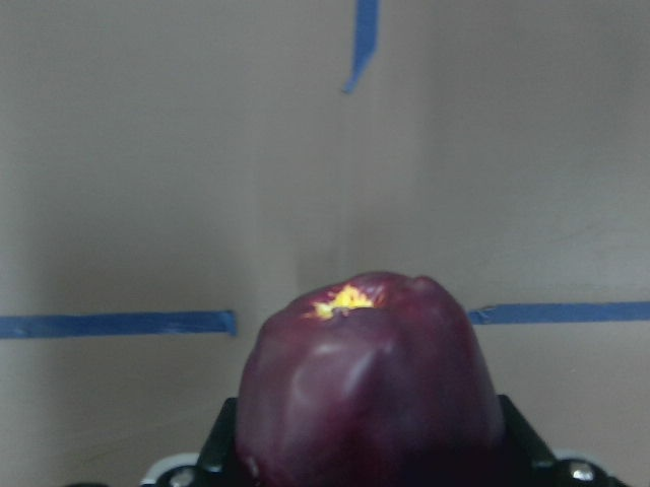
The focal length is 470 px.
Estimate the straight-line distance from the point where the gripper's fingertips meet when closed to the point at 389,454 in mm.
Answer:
15

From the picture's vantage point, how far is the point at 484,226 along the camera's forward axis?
217 mm

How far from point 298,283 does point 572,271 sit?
0.13 m

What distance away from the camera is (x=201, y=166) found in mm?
196

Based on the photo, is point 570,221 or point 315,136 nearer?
point 315,136

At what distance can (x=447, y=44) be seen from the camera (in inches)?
7.93

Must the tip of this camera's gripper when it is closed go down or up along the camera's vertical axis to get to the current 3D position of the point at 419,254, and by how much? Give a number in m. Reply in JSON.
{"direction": "up", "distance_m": 0.053}

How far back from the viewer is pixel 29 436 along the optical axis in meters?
0.20

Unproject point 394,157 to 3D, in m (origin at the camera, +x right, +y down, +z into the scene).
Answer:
(0.029, -0.038, 0.206)

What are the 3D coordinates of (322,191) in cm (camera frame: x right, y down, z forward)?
(-0.2, -2.4, 20.4)

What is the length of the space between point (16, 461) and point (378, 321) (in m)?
0.17

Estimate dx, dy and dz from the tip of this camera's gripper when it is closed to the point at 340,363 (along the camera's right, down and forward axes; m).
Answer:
(-0.008, -0.017, 0.001)

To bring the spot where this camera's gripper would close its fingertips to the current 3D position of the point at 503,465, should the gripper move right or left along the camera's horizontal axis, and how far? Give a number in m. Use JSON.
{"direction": "right", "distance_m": 0.037}

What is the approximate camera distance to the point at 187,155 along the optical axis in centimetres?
19.5

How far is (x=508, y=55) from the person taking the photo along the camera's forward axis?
0.21 metres

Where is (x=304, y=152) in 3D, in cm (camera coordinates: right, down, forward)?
(-1.0, -4.0, 20.1)

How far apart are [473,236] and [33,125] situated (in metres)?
0.19

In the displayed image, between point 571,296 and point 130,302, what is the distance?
0.20 m

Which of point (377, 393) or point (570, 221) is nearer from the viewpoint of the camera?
point (377, 393)

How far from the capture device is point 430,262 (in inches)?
8.51

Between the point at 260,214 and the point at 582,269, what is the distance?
0.16 m

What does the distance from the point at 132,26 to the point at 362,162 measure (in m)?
0.11

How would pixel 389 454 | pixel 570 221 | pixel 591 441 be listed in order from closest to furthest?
1. pixel 389 454
2. pixel 570 221
3. pixel 591 441

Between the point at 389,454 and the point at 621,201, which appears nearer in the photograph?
the point at 389,454

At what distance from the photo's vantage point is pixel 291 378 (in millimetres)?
160

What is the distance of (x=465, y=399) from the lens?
0.559 feet

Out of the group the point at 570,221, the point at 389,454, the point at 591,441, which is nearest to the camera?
the point at 389,454
